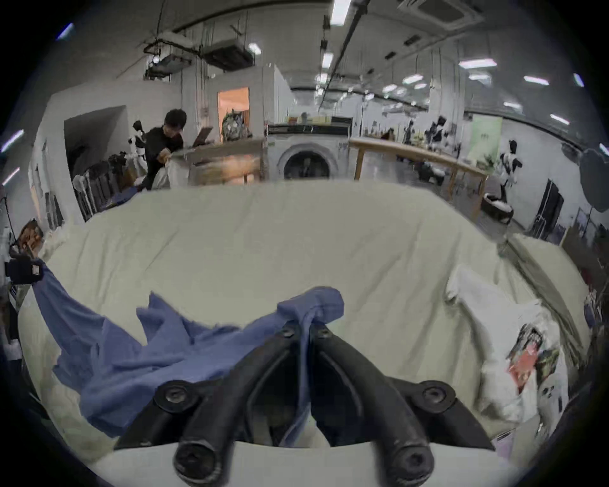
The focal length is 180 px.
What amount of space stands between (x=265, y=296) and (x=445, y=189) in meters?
4.480

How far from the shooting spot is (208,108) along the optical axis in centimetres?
454.5

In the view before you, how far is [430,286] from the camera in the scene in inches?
11.49

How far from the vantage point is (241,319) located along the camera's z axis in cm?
25.4

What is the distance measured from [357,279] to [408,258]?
0.474 feet

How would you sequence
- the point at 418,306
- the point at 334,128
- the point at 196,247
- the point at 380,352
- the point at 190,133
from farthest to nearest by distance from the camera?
the point at 190,133
the point at 334,128
the point at 196,247
the point at 418,306
the point at 380,352

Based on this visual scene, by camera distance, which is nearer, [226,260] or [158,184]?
[226,260]

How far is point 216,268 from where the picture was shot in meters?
0.340

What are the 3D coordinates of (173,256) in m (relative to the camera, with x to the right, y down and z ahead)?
(-0.314, 0.032, 0.361)

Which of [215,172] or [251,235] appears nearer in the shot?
[251,235]

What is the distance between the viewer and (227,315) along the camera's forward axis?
257 mm

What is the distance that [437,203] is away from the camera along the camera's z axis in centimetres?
65.7

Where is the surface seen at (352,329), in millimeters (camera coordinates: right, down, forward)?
(71, 127, 240)

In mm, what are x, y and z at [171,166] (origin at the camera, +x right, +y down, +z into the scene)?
(-1196, -694, 1234)

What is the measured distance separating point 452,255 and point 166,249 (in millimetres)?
739

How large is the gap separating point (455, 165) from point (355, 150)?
3.181 ft

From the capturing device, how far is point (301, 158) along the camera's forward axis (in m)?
1.268

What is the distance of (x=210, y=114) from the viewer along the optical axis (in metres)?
4.704

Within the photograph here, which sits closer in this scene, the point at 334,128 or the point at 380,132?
the point at 334,128

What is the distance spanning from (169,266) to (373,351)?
43.1 centimetres

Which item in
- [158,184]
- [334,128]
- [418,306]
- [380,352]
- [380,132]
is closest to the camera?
[380,352]

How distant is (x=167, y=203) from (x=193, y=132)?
19.491 ft

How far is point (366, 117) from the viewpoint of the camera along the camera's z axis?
5.862m
